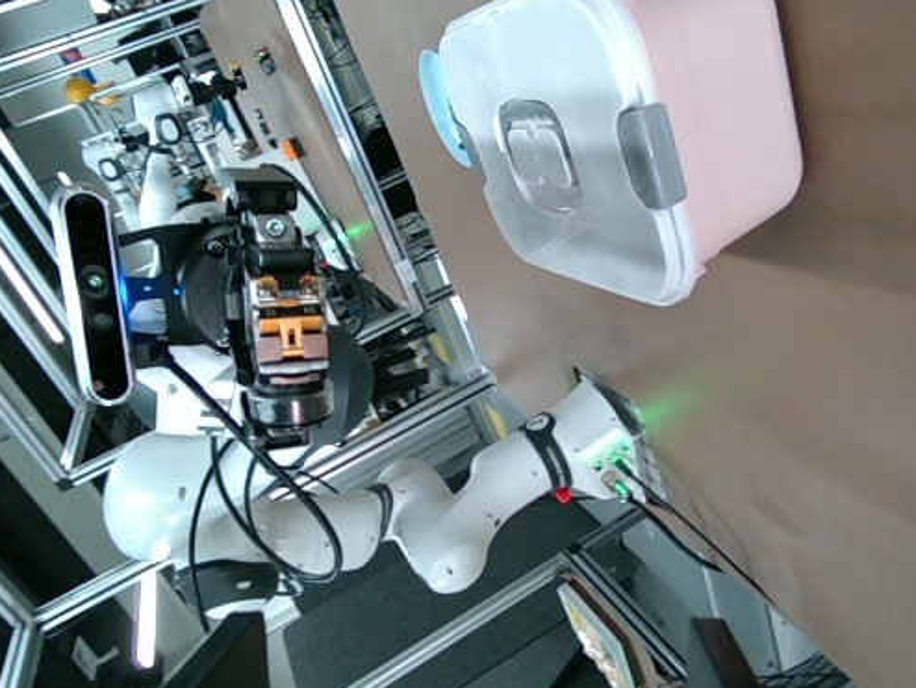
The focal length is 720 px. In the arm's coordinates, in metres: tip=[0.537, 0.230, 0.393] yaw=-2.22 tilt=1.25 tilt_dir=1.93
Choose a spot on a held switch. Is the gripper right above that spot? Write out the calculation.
Held switch: at (288, 338)
Spot straight below the gripper: right of the image
Gap right in the image ≈ -0.156 m
Gap up in the image ≈ -0.076 m
Image right, in the arm's axes = (cos(yaw), sin(yaw)) = (cos(-2.22), sin(-2.22)) = (-0.605, -0.797)
Image up, in the arm's axes = (-sin(yaw), cos(yaw)) = (0.797, -0.605)
Move = gap right × image right + gap up × image up = -0.156 × (-0.605, -0.797) + (-0.076) × (0.797, -0.605) = (0.034, 0.170) m
Goal = tip + move = (0.537, 0.230) + (0.034, 0.170) = (0.571, 0.400) m
Length of the move = √(0.034² + 0.170²) = 0.173 m
Lined up (within 0.02 m)? 0.173 ≥ 0.02, so no
